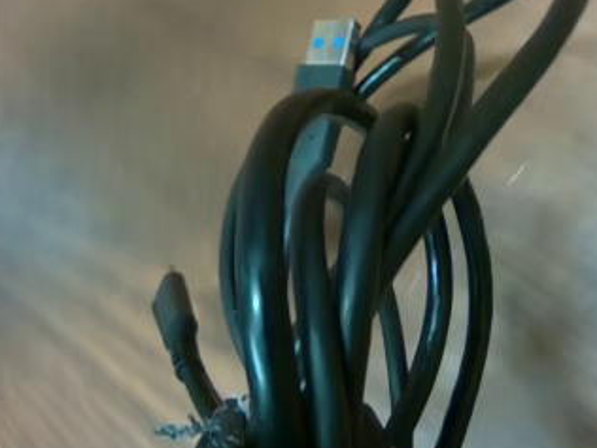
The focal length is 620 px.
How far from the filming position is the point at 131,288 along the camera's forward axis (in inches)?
9.59

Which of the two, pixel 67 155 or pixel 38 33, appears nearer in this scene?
pixel 67 155

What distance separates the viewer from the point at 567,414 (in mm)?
154

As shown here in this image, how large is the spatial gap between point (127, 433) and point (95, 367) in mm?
31

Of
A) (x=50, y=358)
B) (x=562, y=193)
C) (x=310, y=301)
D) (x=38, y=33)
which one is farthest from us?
(x=38, y=33)

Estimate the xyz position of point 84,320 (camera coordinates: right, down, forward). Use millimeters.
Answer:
(-87, 39, 255)

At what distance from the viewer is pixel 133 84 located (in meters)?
0.261

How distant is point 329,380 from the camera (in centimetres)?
7.3

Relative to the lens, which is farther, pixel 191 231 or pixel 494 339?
pixel 191 231

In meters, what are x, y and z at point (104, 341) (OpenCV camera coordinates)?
(-0.076, 0.046, 0.247)

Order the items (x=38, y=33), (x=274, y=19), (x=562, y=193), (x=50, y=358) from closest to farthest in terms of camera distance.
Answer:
(x=562, y=193) → (x=274, y=19) → (x=50, y=358) → (x=38, y=33)

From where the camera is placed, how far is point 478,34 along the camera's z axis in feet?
0.595

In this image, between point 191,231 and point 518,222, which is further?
point 191,231

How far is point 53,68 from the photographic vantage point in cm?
29.3

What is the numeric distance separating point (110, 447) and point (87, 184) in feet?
0.354

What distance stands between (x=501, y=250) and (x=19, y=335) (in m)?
0.213

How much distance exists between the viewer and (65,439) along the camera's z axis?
25.0cm

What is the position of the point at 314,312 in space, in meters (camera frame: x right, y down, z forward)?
(0.002, 0.011, 0.076)

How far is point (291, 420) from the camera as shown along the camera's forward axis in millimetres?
72

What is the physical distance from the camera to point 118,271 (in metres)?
0.249

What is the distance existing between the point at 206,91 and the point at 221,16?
0.031 metres

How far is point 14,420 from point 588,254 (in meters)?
0.240

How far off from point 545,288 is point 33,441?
21.5 cm
